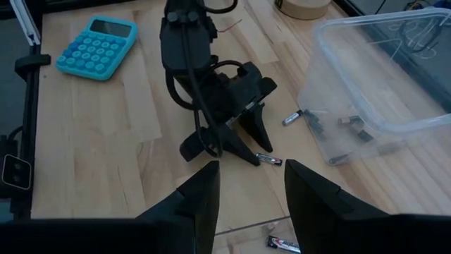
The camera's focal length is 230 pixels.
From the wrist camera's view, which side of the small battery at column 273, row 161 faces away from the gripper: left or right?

Right

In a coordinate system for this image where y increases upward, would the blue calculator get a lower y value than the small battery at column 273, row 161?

No

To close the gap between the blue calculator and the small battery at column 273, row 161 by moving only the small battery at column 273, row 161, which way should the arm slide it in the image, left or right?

Left

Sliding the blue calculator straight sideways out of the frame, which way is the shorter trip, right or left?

Left

